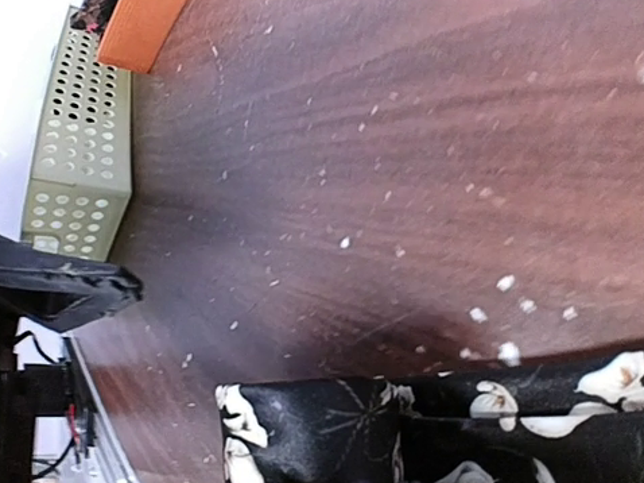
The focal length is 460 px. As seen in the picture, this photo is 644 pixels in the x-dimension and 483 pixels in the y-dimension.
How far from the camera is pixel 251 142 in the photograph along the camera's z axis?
19.1cm

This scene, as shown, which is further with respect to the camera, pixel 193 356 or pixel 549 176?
pixel 193 356

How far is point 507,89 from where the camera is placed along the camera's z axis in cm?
9.8

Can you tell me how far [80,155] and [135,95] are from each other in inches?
3.97

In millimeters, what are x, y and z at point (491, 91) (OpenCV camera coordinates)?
(41, -37, 102)

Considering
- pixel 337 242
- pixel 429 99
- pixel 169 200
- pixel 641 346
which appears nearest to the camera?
pixel 641 346

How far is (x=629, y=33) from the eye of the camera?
0.074 metres

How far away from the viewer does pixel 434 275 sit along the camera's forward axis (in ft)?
0.358

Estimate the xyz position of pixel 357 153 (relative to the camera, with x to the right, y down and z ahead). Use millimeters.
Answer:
(11, -27, 137)

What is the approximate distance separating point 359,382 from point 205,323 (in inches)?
5.17

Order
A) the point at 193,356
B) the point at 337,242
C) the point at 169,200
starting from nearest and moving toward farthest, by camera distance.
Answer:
the point at 337,242 < the point at 193,356 < the point at 169,200

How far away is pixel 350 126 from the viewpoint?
141 mm

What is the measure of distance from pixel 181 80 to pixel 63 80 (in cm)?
15.1

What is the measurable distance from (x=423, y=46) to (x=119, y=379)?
32.0 cm

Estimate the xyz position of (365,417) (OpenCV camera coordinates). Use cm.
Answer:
(0.9, 3.5, 8.7)

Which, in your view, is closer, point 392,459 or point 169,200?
point 392,459

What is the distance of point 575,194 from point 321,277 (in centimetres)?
8.2

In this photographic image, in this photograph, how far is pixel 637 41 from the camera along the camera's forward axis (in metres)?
0.073

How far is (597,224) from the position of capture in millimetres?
79

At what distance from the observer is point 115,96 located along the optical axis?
0.375m

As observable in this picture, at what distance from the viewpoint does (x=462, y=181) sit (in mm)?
106

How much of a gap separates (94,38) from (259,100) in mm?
333
